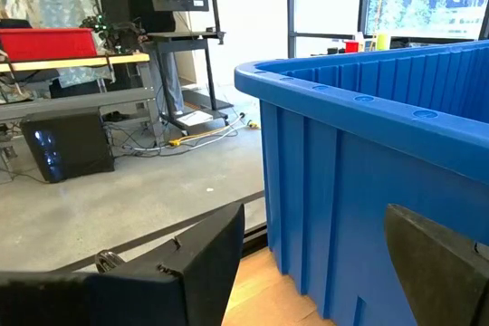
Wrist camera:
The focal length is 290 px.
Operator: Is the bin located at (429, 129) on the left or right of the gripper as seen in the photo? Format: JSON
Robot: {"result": "right"}
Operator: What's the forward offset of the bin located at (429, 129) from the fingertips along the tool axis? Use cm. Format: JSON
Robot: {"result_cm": 0.6}
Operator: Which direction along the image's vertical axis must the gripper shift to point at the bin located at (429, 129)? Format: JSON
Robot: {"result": "up"}
